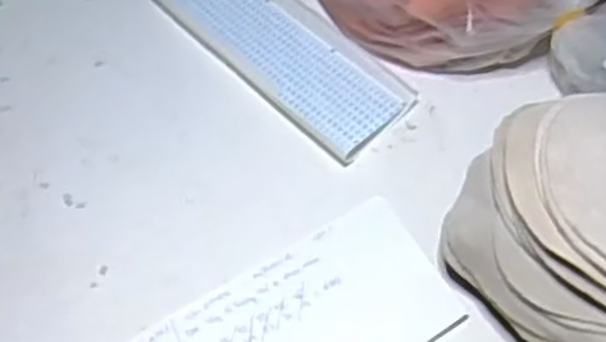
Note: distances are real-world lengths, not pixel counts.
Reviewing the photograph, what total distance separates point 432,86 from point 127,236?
0.791 feet

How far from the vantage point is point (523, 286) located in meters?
0.462

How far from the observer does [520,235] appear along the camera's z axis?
17.84 inches

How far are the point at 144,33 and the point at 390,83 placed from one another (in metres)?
0.188

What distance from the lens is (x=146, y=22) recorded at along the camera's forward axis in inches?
24.43

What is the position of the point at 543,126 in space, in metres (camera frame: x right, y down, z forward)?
(0.132, -0.025, 0.460)

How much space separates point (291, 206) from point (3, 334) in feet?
0.653

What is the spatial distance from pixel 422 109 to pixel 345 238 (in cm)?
11.8

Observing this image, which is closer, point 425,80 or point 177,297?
point 177,297

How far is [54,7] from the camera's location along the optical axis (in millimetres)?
630

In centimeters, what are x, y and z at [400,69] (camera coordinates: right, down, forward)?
(7.0, -7.3, 59.9)

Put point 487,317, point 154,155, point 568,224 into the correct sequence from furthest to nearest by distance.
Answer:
point 154,155, point 487,317, point 568,224

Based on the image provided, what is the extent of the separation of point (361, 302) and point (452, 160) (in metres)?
0.120

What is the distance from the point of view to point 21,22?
2.053 ft

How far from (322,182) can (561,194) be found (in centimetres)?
17.2

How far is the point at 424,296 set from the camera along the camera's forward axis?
1.703ft

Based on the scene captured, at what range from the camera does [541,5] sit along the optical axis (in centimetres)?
53.6

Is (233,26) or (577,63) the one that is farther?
(233,26)

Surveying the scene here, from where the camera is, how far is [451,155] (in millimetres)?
570

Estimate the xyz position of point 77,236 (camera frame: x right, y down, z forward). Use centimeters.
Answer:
(-14.9, 4.3, 54.7)

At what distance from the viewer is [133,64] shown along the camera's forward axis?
1.982ft

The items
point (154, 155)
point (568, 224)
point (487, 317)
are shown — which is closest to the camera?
point (568, 224)
